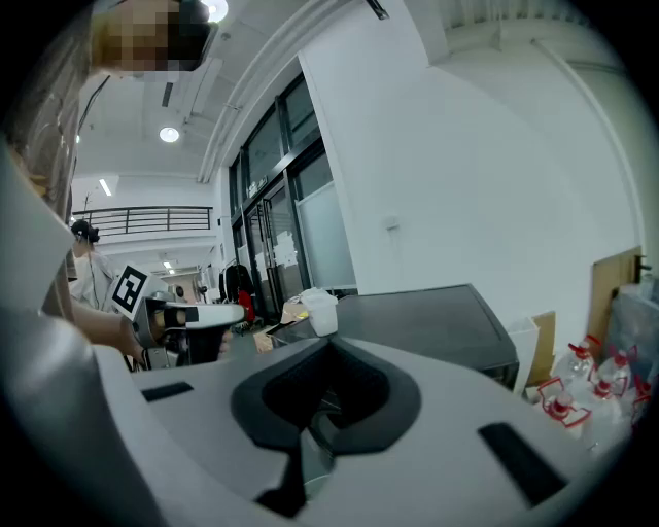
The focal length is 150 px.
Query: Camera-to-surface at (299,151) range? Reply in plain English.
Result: Along the camera's viewing axis, the surface at (299,151) is 180 centimeters out.
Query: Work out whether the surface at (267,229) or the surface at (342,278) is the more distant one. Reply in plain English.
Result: Comparing the surface at (267,229) with the surface at (342,278), the object at greater depth is the surface at (267,229).
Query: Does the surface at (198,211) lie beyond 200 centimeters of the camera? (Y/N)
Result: Y
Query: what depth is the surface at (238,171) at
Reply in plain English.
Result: The estimated depth of the surface at (238,171) from the camera is 343 centimeters.
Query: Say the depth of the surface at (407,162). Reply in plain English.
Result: The z-distance from the camera to the surface at (407,162) is 87 centimeters.
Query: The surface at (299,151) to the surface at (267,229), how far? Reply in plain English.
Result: The actual distance between the surface at (299,151) and the surface at (267,229) is close to 135 centimeters.
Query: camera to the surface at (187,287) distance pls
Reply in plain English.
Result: The camera sees the surface at (187,287) at a depth of 373 centimeters.
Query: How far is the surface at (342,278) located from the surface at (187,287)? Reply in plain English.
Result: From the surface at (342,278) to the surface at (187,287) it is 493 centimeters.
